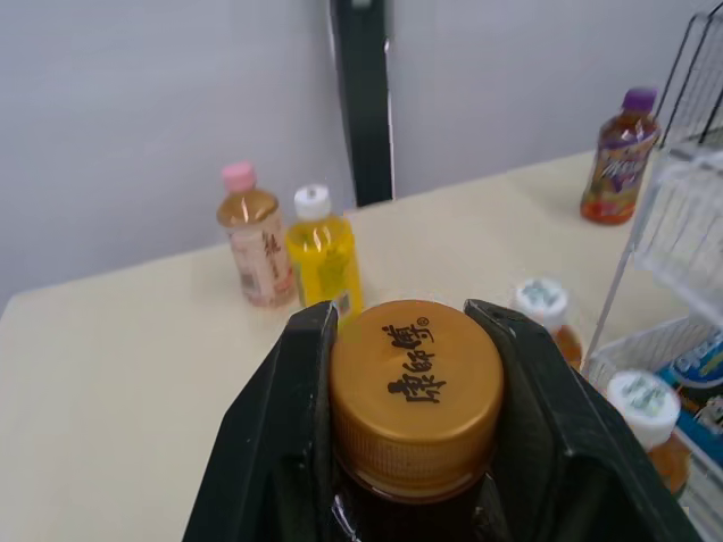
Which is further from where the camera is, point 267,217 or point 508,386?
point 267,217

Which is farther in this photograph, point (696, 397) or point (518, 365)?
point (696, 397)

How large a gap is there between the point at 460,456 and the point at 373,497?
0.054ft

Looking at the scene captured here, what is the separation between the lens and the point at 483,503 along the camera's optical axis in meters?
0.072

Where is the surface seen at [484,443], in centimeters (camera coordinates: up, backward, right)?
(-2.6, -6.8, 1.9)

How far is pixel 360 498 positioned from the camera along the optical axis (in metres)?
0.072

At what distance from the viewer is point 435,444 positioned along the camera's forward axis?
0.063 metres

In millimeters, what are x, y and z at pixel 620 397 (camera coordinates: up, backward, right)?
(-57, -202, 117)

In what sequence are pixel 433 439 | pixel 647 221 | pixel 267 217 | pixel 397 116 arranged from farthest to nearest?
pixel 397 116, pixel 267 217, pixel 647 221, pixel 433 439

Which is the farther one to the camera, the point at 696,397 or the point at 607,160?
the point at 607,160

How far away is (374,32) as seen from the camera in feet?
2.146

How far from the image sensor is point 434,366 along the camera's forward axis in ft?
0.241

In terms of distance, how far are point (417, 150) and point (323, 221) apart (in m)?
0.493

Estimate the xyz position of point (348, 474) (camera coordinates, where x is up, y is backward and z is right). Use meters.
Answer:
(-0.033, -0.073, -0.002)

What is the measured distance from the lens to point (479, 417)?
0.065 meters

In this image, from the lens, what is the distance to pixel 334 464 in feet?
0.236

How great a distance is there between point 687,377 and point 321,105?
1.981 ft

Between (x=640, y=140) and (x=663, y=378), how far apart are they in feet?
0.911

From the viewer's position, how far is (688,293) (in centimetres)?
24.5

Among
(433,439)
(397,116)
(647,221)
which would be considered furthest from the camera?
(397,116)

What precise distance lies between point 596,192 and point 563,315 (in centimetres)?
35.5

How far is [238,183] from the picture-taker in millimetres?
412

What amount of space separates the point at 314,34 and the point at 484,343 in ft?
2.204
